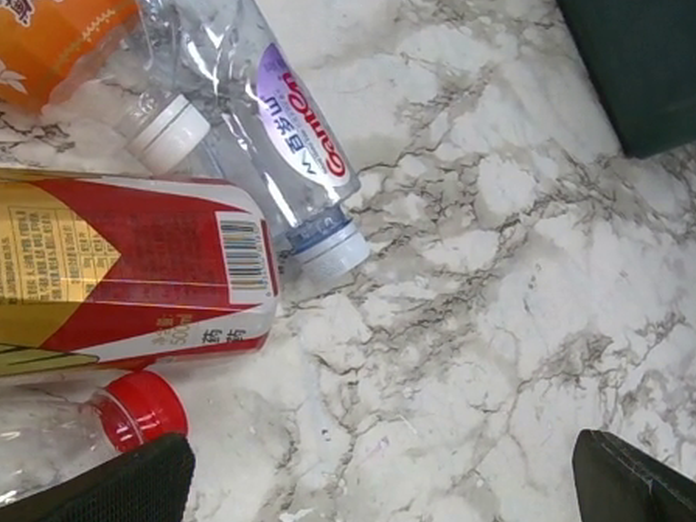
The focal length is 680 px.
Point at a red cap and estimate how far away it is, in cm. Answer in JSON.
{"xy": [139, 406], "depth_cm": 22.3}
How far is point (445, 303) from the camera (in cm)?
40.7
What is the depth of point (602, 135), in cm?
58.4
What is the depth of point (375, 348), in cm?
36.2
